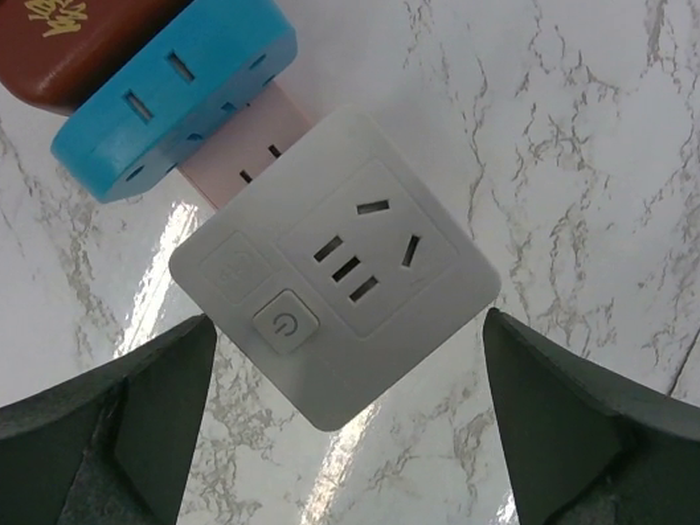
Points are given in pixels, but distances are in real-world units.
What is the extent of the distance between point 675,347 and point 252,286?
0.20 m

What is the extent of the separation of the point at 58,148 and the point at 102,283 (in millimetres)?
98

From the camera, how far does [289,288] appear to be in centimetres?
12.1

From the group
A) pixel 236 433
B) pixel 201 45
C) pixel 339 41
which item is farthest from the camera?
pixel 236 433

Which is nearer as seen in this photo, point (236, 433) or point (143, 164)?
point (143, 164)

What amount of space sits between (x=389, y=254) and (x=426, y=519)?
15.9 centimetres

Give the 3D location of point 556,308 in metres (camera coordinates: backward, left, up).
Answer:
(-0.216, -0.087, -0.019)

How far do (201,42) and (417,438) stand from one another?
0.576 feet

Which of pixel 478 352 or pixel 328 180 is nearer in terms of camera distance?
pixel 328 180

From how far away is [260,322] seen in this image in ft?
0.39

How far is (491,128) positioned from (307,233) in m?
0.12

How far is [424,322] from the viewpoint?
124 mm

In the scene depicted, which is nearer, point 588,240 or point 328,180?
point 328,180

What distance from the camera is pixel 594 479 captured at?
0.269 feet

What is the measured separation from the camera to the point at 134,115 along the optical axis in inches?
4.49

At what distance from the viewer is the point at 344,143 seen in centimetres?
11.9

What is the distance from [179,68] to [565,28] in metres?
0.15

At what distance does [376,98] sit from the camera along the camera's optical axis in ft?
0.65

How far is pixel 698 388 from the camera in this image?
0.23 m

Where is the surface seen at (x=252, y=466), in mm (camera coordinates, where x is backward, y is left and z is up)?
(-219, 41, -86)

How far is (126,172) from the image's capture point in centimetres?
11.9

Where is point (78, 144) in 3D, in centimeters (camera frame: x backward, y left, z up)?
(-11.5, 6.0, 2.6)

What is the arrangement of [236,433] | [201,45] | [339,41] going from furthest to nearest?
1. [236,433]
2. [339,41]
3. [201,45]
